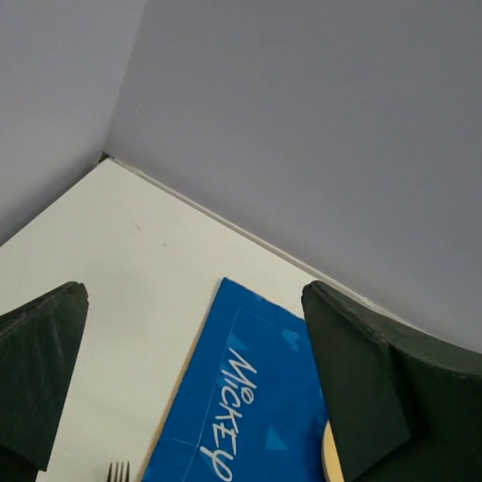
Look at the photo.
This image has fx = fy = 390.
Query: distance gripper fingertips→the blue placemat @ (246,419)? In cm, please. Format: JSON
Result: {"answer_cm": 39.6}
